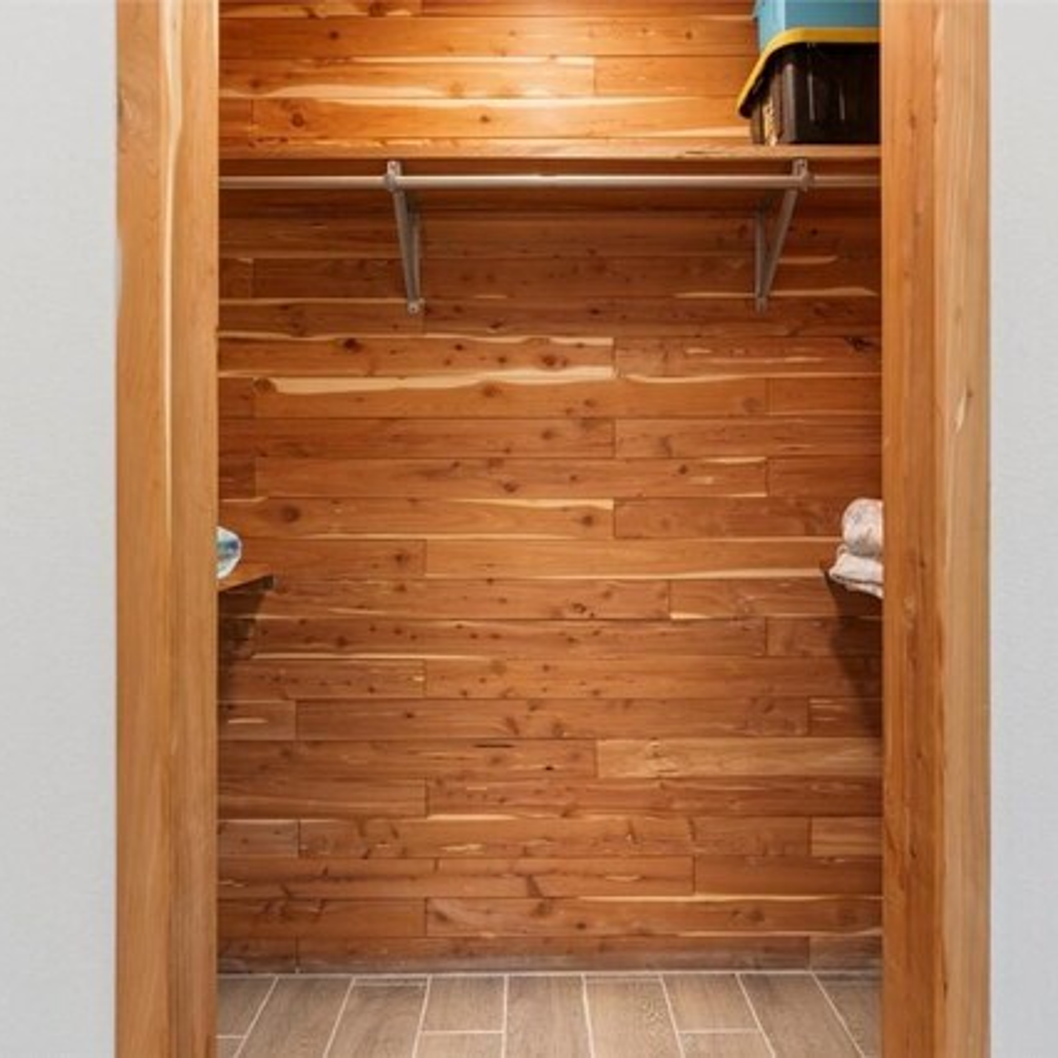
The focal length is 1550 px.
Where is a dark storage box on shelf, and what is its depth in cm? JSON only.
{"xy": [815, 93], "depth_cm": 295.4}
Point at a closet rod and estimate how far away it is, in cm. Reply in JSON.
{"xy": [413, 185], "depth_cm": 296.8}
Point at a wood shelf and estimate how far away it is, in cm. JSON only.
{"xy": [540, 157], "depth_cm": 291.8}
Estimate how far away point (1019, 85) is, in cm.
186.4
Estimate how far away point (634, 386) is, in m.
3.309
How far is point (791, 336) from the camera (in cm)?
332.6
